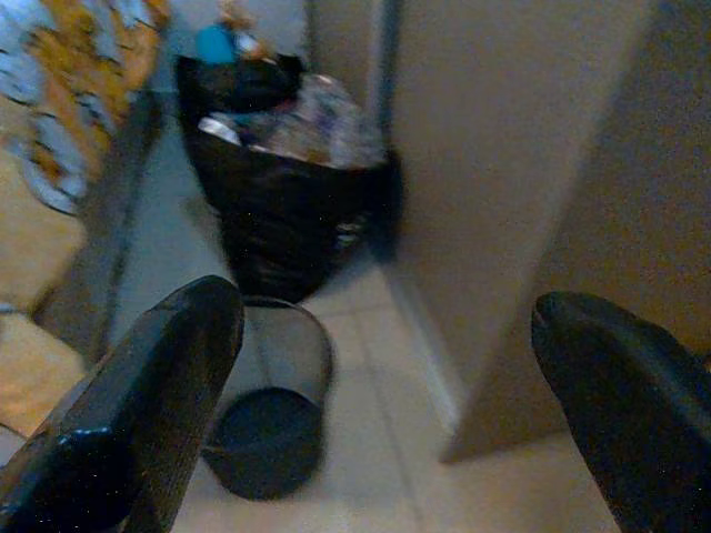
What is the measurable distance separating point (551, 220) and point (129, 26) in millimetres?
1207

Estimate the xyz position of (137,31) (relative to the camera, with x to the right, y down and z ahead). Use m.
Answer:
(-0.583, -0.613, 1.200)

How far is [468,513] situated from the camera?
734 mm

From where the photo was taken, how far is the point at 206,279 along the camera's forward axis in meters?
0.093

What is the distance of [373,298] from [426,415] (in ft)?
0.923

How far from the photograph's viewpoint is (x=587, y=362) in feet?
0.264

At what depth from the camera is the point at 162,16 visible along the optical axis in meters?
1.331

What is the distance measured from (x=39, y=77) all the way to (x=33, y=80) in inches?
1.00

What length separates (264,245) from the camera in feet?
3.082

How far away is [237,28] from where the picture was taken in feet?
4.128

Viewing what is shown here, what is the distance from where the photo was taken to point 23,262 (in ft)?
1.857

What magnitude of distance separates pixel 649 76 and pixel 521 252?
22.3cm

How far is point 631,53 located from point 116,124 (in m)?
1.021

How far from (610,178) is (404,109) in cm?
50.5

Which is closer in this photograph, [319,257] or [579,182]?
[579,182]

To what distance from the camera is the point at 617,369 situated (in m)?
0.073

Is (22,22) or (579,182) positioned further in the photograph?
(22,22)

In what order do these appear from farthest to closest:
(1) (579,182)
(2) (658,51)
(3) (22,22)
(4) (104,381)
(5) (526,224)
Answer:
(3) (22,22) → (5) (526,224) → (1) (579,182) → (2) (658,51) → (4) (104,381)

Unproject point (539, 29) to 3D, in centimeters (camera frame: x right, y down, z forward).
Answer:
(18.0, -22.7, 44.0)

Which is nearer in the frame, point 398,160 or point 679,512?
point 679,512

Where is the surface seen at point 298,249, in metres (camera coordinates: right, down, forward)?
(-0.119, -0.024, 0.938)

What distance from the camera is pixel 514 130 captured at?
20.01 inches

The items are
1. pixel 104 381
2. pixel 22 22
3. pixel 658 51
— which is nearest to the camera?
pixel 104 381
